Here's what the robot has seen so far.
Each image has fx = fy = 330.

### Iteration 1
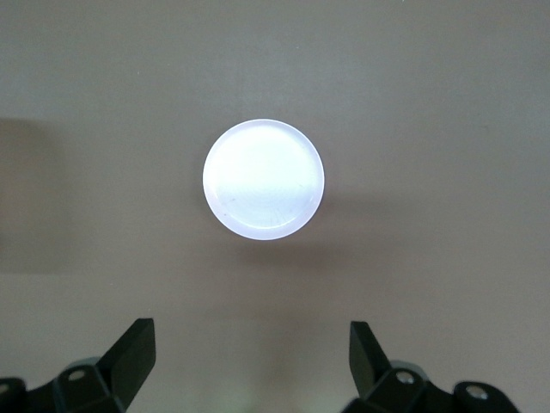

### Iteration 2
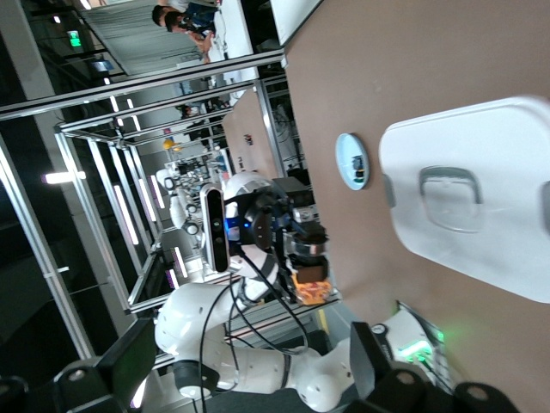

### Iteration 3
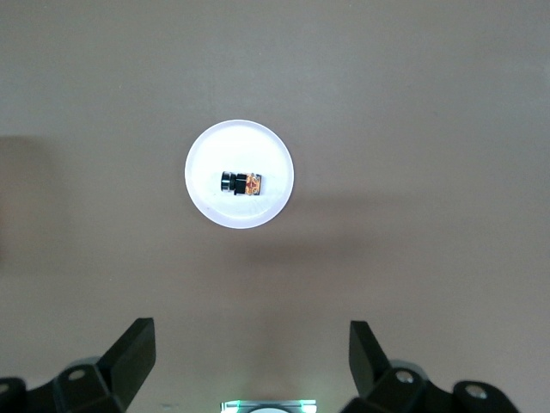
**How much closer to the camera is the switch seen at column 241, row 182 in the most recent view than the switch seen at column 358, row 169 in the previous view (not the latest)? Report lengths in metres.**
0.452 meters.

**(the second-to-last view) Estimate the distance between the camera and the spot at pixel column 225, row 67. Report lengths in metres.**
1.396 meters.

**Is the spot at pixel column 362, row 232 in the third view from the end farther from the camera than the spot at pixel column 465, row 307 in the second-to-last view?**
No.

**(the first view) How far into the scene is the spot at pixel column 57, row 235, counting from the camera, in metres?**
0.554 meters.

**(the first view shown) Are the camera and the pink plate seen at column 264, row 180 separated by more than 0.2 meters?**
Yes.

